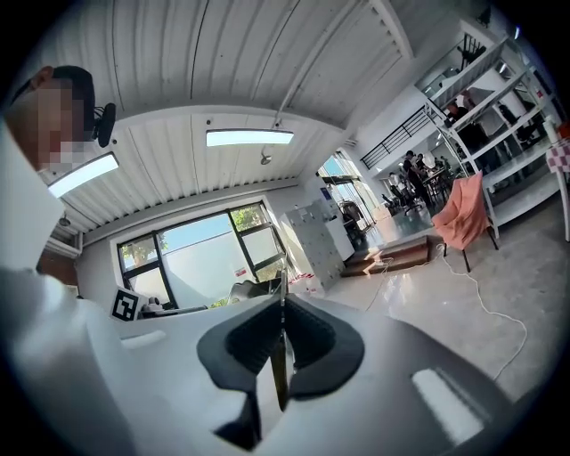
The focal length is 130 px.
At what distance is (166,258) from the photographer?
6.858ft

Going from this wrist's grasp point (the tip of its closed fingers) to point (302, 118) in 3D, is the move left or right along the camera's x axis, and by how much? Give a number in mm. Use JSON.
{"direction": "right", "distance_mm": 268}

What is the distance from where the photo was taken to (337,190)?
16.201 ft

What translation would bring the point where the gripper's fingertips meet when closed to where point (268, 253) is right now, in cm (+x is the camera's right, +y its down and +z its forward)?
(-36.7, 56.2, 298.2)

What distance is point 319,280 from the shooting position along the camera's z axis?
8.017 ft

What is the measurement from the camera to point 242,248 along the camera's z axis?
9.271 feet

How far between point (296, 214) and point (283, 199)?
752mm

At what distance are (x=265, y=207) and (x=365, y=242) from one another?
9.855 ft

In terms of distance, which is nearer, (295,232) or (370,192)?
(295,232)

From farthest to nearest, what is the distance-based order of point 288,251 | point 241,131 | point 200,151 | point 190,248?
point 288,251
point 190,248
point 200,151
point 241,131

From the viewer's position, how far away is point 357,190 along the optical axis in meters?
5.40

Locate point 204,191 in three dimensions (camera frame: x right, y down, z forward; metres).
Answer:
(-1.642, -0.727, 2.455)

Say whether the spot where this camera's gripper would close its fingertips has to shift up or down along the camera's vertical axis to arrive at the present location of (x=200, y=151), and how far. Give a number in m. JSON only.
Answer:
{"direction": "up", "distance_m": 1.142}

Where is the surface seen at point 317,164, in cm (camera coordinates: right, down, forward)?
(82.2, -156.6, 308.2)

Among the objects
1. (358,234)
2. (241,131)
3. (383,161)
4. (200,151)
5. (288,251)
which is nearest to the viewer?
(241,131)

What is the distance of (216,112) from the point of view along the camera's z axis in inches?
41.40

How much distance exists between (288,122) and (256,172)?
1233 millimetres

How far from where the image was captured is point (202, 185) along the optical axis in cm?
226.9

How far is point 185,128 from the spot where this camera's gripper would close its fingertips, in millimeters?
2001

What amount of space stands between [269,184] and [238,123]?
1.83 meters

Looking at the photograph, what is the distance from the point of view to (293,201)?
352.6 centimetres

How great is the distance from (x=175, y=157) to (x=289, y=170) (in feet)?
8.22

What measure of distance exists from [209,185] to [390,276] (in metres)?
3.59

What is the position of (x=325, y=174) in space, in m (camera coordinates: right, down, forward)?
(1.646, -2.133, 5.008)

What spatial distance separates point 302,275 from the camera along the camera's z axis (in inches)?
107.19

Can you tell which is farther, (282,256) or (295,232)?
(282,256)

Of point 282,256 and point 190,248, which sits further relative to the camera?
point 282,256
